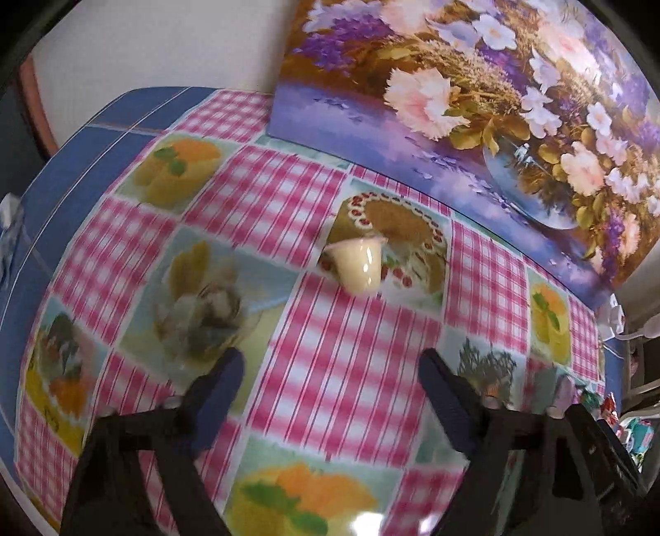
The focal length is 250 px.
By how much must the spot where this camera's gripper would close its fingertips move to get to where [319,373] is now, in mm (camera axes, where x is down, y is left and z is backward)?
(27, 6, -36)

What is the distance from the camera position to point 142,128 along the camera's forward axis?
0.785 feet

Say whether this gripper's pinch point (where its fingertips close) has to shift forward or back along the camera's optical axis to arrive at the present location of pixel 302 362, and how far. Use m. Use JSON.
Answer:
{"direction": "forward", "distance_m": 0.037}

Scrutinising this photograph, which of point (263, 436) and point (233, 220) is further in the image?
point (233, 220)

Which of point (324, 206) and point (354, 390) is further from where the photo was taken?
point (324, 206)

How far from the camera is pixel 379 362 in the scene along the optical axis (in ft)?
0.578

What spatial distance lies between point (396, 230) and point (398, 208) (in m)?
0.029

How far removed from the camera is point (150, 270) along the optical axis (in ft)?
0.561

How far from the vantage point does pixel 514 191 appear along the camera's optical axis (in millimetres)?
210

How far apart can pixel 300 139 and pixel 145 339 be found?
0.249 metres

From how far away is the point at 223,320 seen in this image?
16.9 centimetres

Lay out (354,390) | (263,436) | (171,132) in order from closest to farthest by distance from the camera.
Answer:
(263,436) → (354,390) → (171,132)

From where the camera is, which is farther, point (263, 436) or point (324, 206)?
point (324, 206)

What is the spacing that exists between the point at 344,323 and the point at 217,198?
6.28 inches

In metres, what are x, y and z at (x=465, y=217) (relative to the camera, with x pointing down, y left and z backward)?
(-0.077, -0.159, -0.258)

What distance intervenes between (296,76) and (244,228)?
17.1cm

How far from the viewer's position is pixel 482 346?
19.5 cm

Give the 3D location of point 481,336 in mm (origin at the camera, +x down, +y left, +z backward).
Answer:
(49, -140, -198)

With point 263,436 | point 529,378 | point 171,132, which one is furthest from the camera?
point 171,132

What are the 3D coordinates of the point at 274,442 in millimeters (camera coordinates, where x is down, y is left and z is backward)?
(106, 36, -142)

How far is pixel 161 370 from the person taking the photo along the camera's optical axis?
14.5 cm

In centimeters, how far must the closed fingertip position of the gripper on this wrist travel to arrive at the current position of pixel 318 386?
4.8

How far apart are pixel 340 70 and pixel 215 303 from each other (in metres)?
0.240

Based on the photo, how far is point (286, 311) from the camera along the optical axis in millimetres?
180

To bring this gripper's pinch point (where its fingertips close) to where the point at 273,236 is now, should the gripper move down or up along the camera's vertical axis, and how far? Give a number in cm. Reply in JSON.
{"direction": "up", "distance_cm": 7.3}

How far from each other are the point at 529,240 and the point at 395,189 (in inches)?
7.31

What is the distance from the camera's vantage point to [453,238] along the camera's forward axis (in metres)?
0.237
